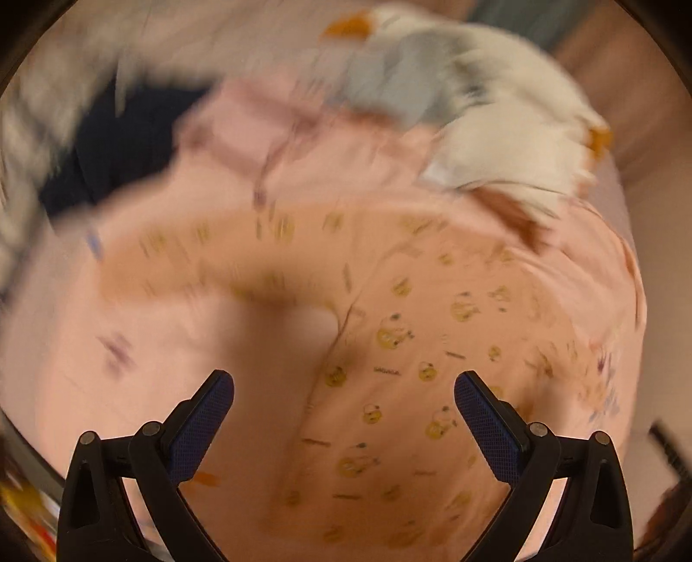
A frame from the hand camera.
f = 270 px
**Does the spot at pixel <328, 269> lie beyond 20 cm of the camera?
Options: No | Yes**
Yes

